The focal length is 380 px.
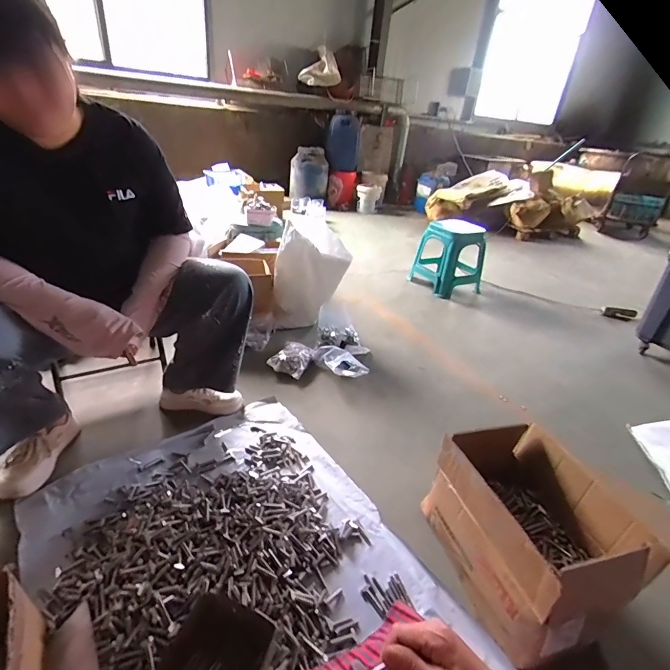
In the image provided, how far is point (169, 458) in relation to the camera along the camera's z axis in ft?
3.49

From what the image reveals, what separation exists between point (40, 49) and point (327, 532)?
1.10m

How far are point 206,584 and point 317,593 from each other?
0.22 m

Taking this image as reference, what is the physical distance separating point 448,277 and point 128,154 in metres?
1.93

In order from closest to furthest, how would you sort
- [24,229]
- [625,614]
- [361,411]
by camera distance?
1. [625,614]
2. [24,229]
3. [361,411]

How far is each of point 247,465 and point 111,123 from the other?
2.985ft

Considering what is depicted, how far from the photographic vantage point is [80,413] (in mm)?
1187

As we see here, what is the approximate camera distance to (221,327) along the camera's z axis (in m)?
1.06

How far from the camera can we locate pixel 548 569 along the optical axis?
0.60 m

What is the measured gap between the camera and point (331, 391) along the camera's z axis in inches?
54.77

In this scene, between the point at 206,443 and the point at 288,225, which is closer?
the point at 206,443

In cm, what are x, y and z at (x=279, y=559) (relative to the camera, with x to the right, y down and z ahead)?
(-11.3, 45.5, 77.5)

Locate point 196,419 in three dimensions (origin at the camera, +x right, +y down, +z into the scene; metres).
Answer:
(-0.452, 0.274, 1.228)

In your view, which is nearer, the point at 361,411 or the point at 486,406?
the point at 361,411

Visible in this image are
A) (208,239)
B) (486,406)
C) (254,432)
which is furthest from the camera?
(208,239)

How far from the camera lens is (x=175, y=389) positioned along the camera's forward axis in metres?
1.20

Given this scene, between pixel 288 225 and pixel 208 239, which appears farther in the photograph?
pixel 208 239

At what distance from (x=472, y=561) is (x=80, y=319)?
0.99 meters

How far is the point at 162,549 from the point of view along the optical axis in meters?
0.76

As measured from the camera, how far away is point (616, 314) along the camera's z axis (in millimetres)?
2247

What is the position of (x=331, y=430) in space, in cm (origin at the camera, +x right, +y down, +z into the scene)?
(-1.2, 31.5, 125.4)

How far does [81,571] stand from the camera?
0.77m

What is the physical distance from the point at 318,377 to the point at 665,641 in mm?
1082
